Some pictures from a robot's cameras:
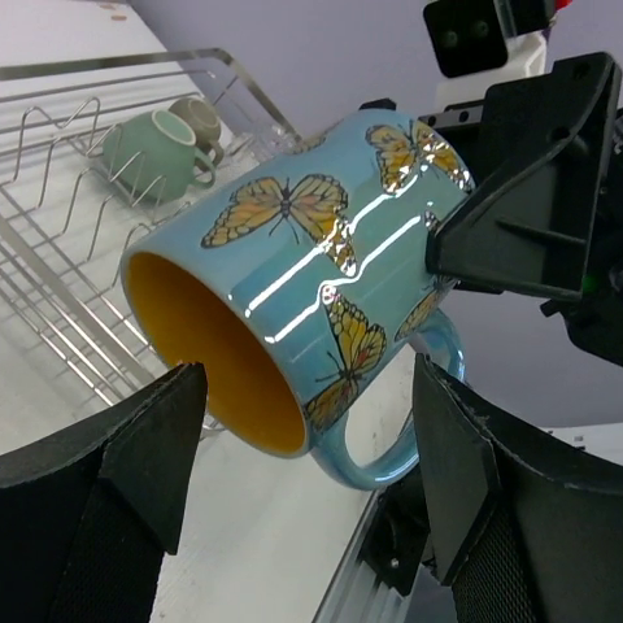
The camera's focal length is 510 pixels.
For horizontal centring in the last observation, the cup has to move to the right.
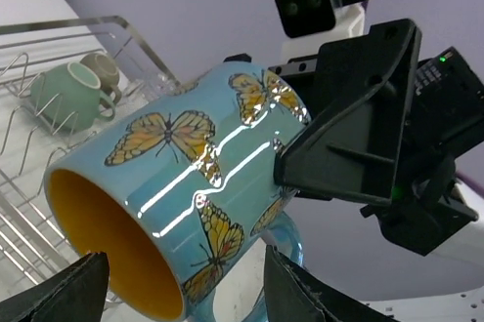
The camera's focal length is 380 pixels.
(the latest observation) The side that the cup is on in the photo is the left.
